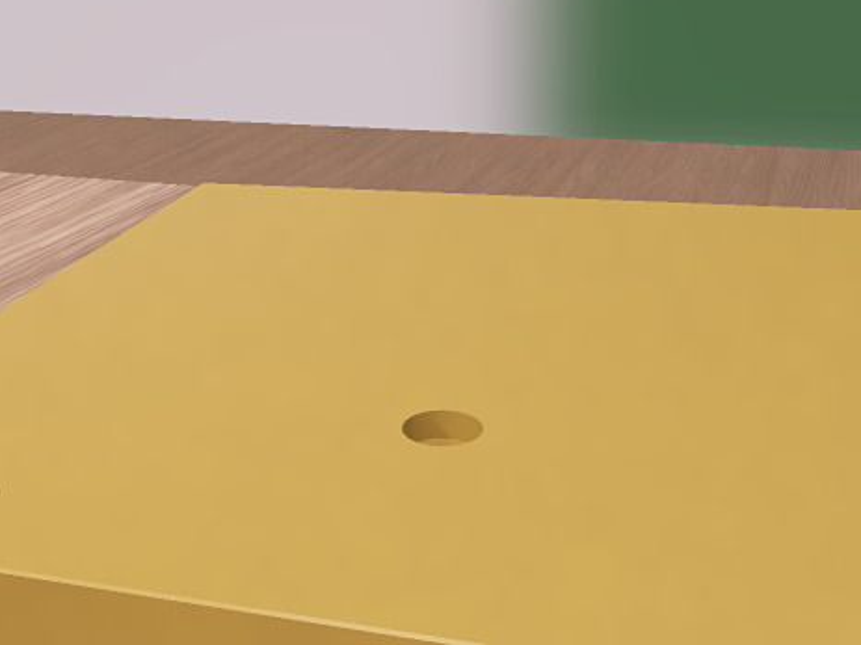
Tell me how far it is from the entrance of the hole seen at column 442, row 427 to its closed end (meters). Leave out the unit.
0.006
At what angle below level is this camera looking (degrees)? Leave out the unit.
21
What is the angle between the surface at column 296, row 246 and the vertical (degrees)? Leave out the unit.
90
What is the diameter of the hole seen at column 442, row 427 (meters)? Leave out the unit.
0.014
